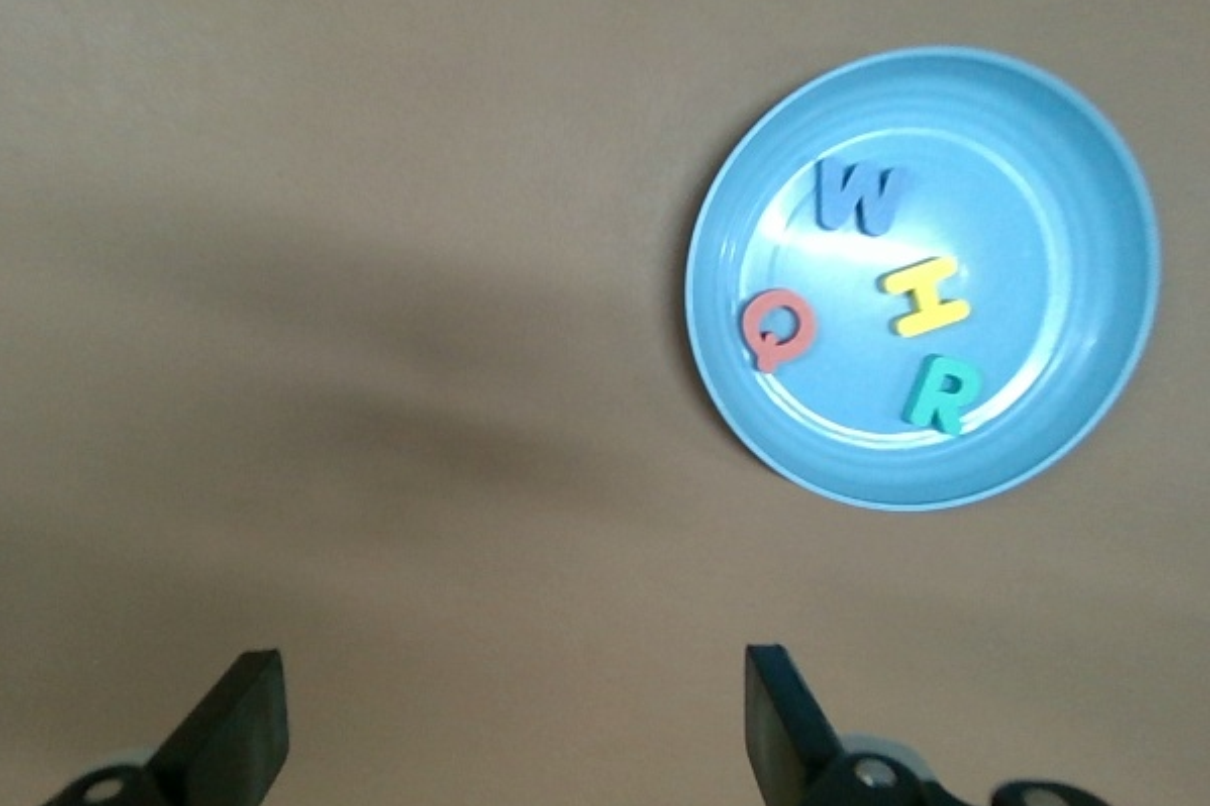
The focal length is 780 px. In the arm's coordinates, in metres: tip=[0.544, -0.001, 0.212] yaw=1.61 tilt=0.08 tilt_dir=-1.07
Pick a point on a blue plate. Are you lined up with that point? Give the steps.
Blue plate: at (1059, 188)
Where the gripper would land: (572, 431)
Offset right in the picture ≈ 0.214 m
Offset up in the picture ≈ 0.110 m
Picture right, in the arm's axes = (cos(yaw), sin(yaw)) = (cos(1.61), sin(1.61)) = (-0.039, 0.999)
Picture up, in the arm's axes = (-sin(yaw), cos(yaw)) = (-0.999, -0.039)
Move = offset right · picture right + offset up · picture up = 0.214 · (-0.039, 0.999) + 0.110 · (-0.999, -0.039) = (-0.118, 0.209) m
Target = tip + move = (0.544, -0.001) + (-0.118, 0.209) = (0.426, 0.208) m
Length of the move = √((-0.118)² + 0.209²) = 0.240 m
Lined up (within 0.02 m)? 0.240 ≥ 0.02, so no
